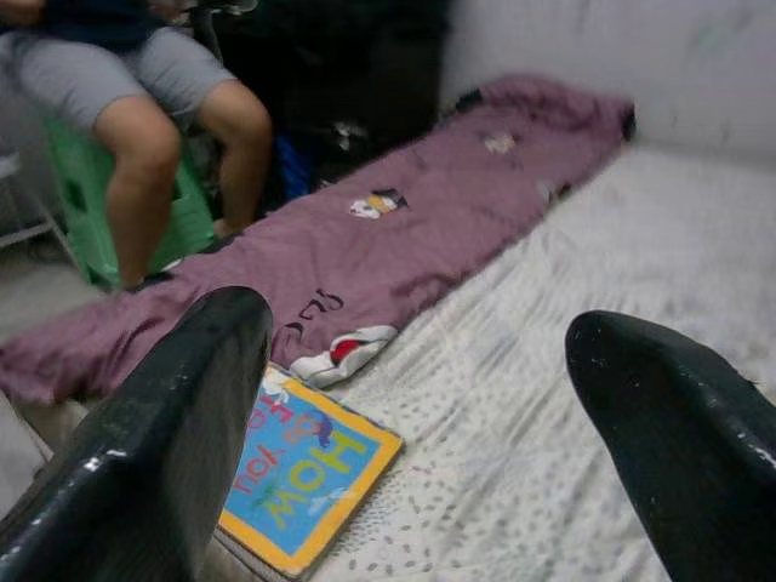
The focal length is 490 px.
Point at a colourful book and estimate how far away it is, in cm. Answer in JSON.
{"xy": [311, 467], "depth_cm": 47.5}
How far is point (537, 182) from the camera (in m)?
1.01
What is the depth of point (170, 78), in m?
1.10
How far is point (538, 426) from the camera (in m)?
0.53
